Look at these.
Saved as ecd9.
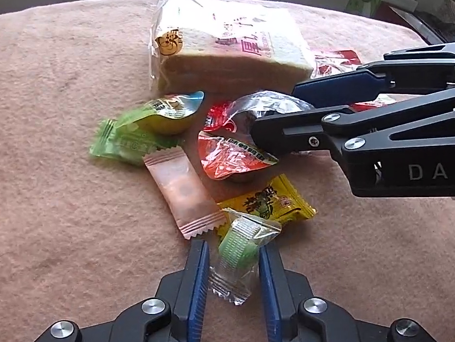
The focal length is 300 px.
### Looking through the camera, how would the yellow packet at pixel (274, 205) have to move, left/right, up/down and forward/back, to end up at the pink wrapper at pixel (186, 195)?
4.1 cm left, 0.5 cm up, 0.1 cm back.

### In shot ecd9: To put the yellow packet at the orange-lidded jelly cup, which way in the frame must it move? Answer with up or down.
Up.

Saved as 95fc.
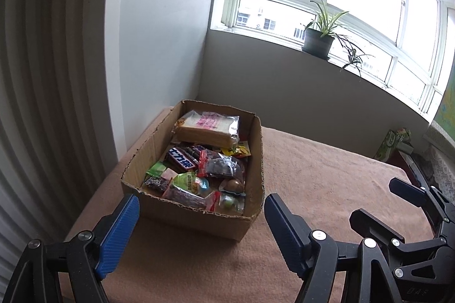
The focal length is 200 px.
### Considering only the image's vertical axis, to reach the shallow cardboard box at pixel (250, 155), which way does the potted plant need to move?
Down.

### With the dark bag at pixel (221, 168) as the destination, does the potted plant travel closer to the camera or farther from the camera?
Closer.

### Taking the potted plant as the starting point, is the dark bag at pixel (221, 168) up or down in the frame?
Down.

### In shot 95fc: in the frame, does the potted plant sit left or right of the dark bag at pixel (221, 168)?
Right.

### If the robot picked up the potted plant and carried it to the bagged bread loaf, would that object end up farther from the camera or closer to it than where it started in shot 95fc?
Closer.

